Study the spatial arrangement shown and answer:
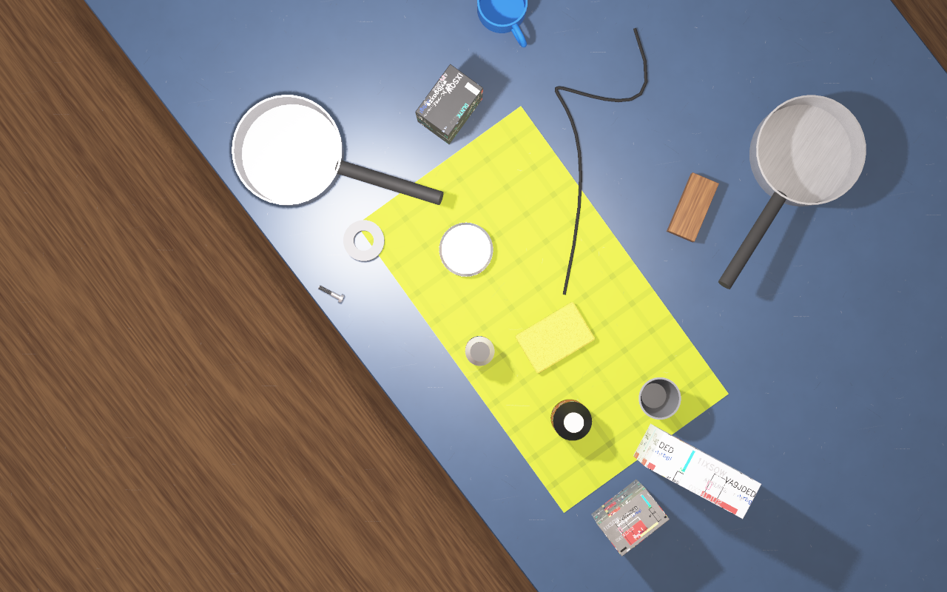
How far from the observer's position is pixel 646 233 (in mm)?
3223

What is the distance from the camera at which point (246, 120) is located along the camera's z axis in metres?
3.159

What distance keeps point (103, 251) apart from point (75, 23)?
45.0 centimetres

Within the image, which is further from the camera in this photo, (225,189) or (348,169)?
(225,189)

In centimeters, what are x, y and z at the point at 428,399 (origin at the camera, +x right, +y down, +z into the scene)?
(-7.1, 16.5, 322.0)

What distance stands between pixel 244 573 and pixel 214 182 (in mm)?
764

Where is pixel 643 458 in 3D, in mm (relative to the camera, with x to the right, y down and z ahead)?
(257, 246, 3073)

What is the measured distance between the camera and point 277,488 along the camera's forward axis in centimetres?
394.9

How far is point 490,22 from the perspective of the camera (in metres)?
3.148

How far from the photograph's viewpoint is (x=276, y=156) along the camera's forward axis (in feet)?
10.558

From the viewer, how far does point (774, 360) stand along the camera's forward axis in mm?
3222

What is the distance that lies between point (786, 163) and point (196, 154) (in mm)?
1272

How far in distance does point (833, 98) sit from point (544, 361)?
62.3 centimetres

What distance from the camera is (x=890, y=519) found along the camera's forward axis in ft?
10.566

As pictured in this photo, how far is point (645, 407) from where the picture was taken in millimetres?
3176

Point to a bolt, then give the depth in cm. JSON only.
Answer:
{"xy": [332, 294], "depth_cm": 320.9}

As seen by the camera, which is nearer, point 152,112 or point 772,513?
point 772,513
